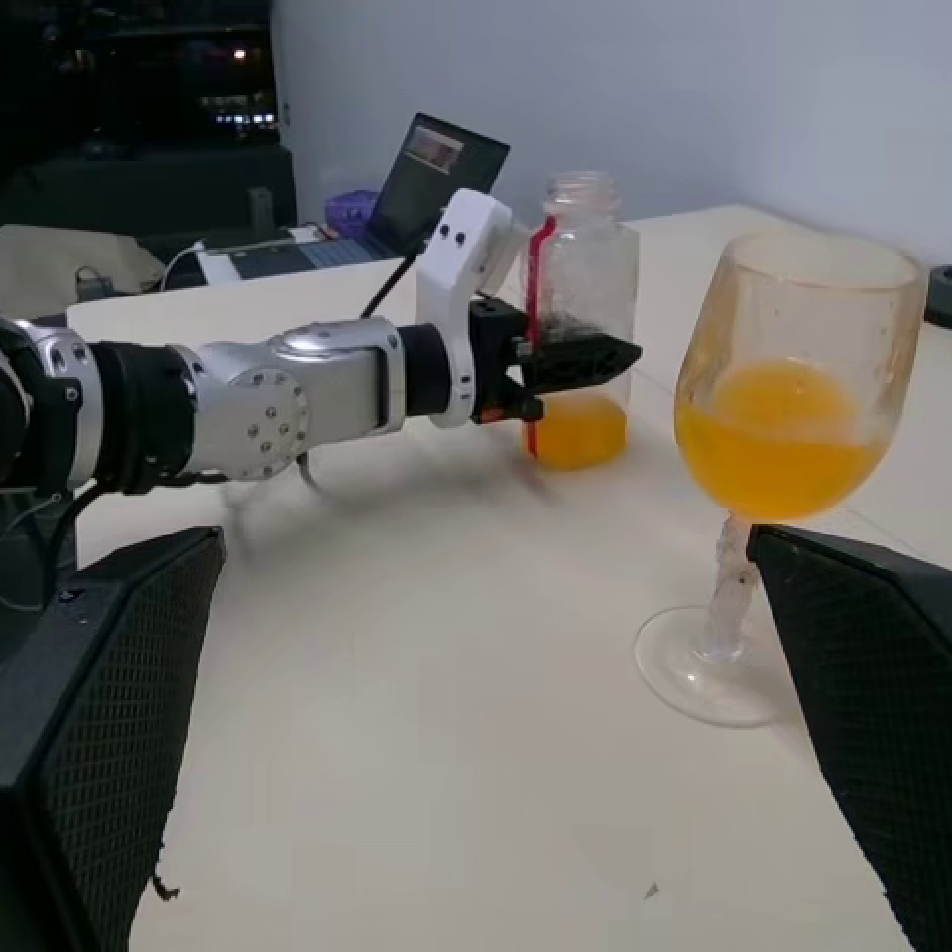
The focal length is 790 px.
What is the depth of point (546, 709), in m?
0.308
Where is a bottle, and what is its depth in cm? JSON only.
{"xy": [584, 258], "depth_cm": 38.8}
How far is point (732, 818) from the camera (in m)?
0.265
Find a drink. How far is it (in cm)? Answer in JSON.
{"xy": [772, 447], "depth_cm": 22.2}
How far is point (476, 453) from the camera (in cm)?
46.7
